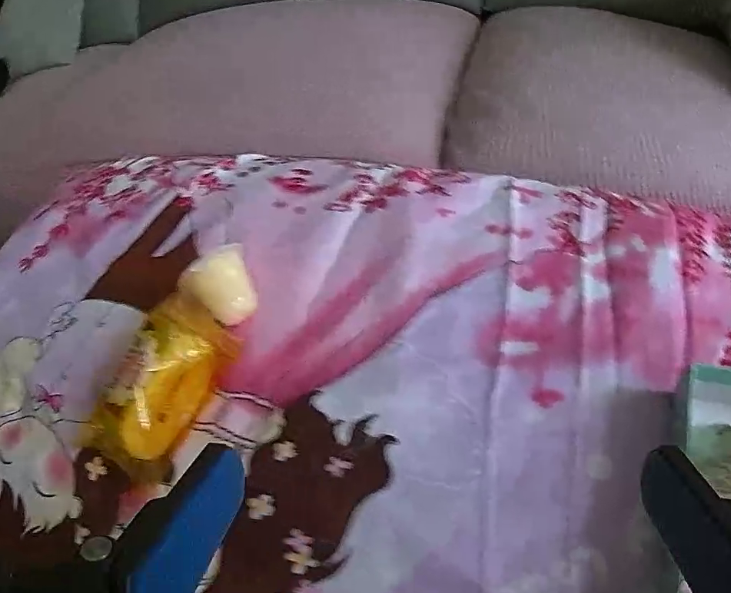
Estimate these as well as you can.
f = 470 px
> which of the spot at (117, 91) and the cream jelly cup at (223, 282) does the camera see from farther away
spot at (117, 91)
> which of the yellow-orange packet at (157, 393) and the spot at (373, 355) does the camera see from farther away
spot at (373, 355)
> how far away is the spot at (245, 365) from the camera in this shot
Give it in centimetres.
26.2
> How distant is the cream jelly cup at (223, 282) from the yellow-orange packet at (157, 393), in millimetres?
78
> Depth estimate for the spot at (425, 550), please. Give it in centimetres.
18.8
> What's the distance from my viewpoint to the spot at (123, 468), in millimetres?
227
